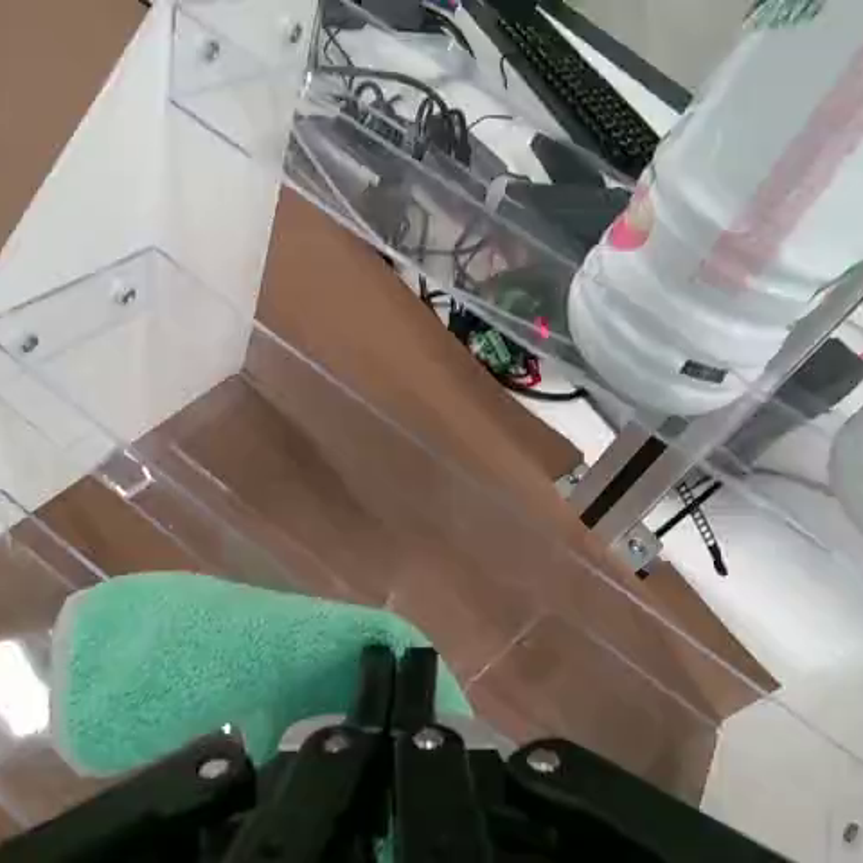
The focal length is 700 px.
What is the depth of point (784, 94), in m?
0.153
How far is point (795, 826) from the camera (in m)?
0.268
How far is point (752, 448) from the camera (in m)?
0.217
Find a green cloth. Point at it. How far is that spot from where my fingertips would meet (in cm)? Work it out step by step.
Where the fingertips would meet: pixel (404, 678), depth: about 15.6 cm
Green cloth: pixel (227, 675), depth: about 15.1 cm
Ahead = object depth - fingertip depth = 15.1 - 15.6 = -0.5 cm
Right of the fingertips: about -3.8 cm
Down from the fingertips: about -0.2 cm
Straight-line distance = sqrt(ahead^2 + right^2 + down^2) = sqrt((-0.5)^2 + (-3.8)^2 + (-0.2)^2) = 3.8 cm
